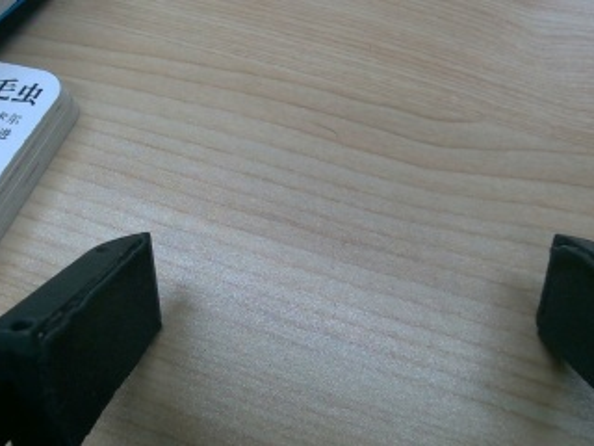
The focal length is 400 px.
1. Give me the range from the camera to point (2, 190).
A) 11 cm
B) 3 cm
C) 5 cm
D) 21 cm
A) 11 cm
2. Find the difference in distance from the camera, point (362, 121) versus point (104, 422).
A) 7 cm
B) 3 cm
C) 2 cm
B) 3 cm
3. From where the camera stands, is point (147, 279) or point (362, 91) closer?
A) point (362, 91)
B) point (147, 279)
B) point (147, 279)
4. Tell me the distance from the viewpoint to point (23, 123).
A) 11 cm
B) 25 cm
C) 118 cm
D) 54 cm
A) 11 cm
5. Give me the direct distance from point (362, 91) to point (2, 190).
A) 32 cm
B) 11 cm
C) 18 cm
B) 11 cm
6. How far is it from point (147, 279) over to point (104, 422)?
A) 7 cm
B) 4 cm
B) 4 cm
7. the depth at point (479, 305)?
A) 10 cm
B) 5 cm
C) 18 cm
A) 10 cm
